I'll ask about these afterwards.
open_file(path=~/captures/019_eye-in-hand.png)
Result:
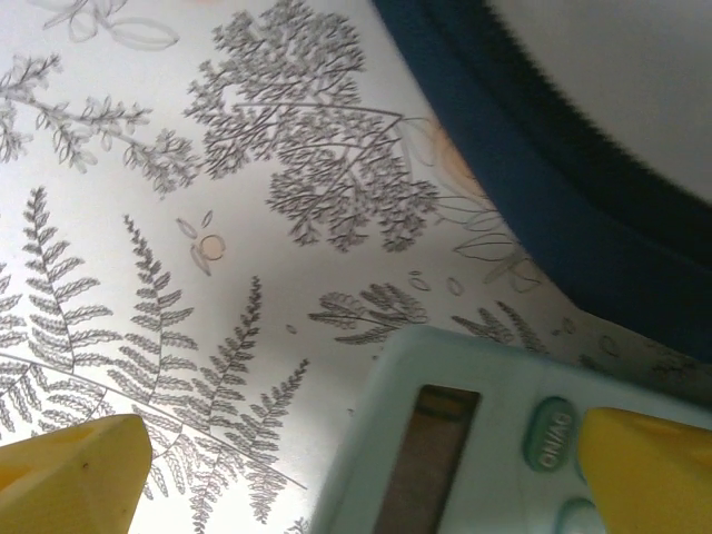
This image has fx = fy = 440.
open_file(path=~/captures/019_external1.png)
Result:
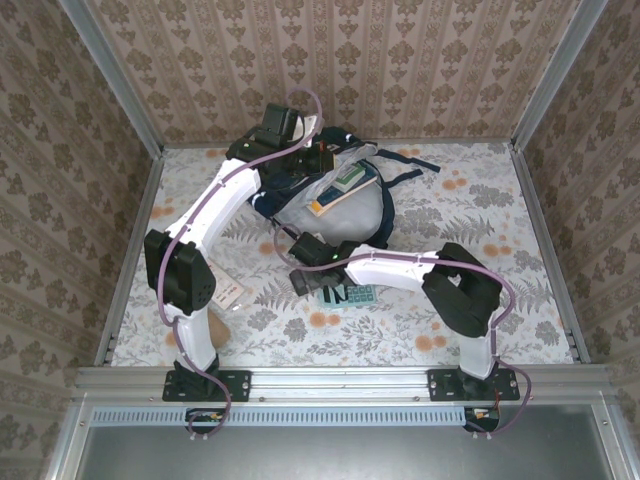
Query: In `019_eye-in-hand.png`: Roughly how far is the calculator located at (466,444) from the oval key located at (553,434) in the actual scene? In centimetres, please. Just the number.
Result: 2.3
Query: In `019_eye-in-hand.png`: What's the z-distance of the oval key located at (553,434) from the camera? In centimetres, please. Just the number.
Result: 10.0
